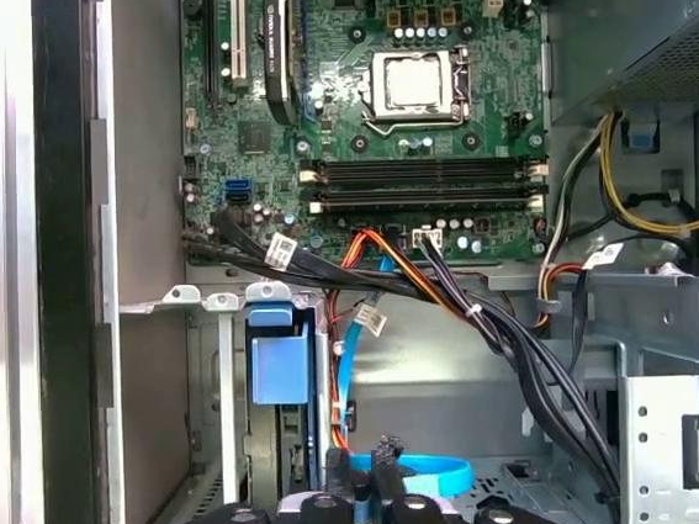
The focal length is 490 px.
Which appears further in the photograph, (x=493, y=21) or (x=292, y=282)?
(x=493, y=21)

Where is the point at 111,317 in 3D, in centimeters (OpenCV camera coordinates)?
(-8.9, 2.1, 17.8)

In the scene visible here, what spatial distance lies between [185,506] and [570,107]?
0.334m

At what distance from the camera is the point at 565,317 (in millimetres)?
301

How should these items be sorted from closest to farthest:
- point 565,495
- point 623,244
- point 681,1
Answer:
point 681,1 < point 623,244 < point 565,495

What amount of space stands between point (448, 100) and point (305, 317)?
0.202 m

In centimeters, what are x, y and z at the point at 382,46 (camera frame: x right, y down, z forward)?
(2.2, -14.6, 33.5)

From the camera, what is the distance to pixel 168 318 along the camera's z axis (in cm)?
30.1

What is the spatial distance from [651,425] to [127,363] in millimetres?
231

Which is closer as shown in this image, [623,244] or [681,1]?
[681,1]

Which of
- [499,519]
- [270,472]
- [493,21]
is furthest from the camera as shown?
[493,21]

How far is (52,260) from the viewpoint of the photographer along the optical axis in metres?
0.172

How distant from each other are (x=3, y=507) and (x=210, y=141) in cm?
30.8

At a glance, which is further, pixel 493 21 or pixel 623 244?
pixel 493 21

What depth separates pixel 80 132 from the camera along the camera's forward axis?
0.174 m

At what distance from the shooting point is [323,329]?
0.218 meters

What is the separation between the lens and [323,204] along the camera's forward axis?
0.307m

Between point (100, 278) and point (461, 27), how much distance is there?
0.284 m

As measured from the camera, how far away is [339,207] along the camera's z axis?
1.017 feet

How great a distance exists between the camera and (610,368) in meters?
0.336

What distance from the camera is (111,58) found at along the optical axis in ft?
0.595

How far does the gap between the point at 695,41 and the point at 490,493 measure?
270mm

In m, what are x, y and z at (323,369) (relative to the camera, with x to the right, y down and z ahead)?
(-0.011, 0.044, 0.201)
